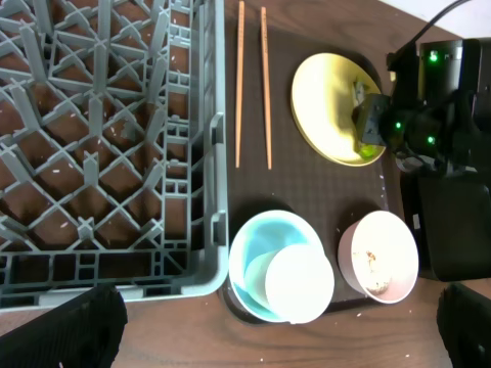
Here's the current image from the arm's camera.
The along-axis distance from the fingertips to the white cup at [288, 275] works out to 179 millimeters.
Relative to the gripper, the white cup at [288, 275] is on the right.
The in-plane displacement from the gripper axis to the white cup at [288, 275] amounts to 12 millimeters right and 148 millimeters down.
